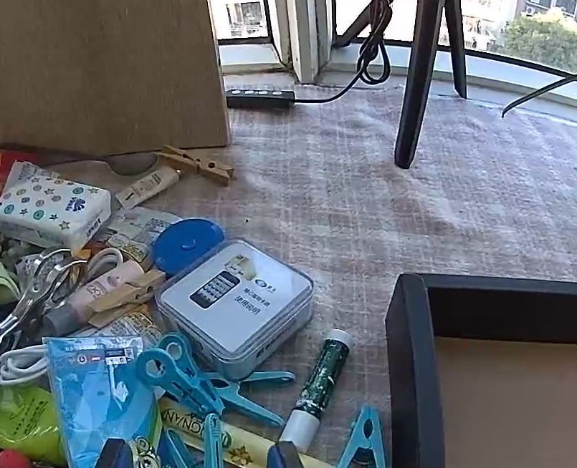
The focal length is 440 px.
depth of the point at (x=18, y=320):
9 in.
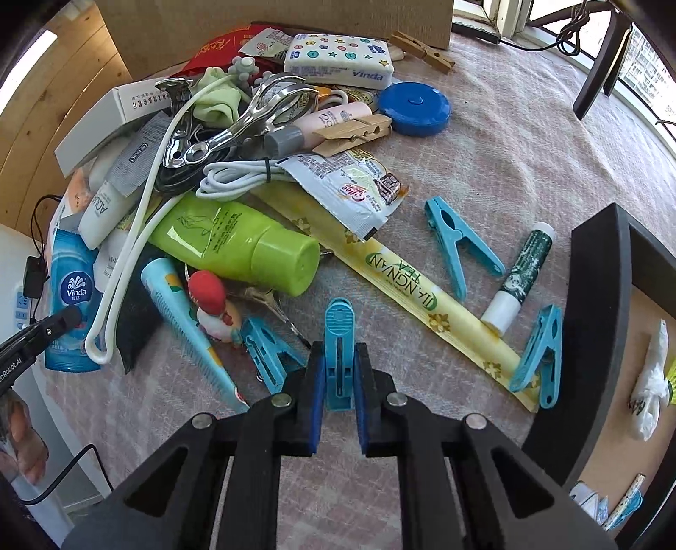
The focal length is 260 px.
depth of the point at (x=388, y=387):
3 in.
